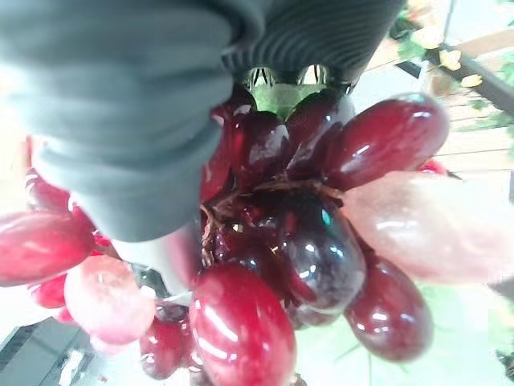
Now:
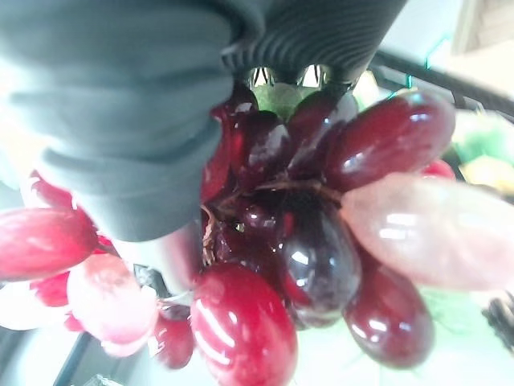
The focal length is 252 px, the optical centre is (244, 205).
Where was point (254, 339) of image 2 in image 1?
moved
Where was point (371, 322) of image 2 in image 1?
moved
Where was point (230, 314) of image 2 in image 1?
moved
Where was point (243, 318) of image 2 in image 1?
moved
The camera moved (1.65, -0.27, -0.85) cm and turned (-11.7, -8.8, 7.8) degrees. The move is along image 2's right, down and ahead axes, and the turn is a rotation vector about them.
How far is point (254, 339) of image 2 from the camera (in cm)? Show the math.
In image 1: it moved, so can't triangulate
Depth ≈ 6.5 cm
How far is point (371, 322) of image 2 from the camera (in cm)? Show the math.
In image 1: it moved, so can't triangulate
Depth ≈ 7.3 cm
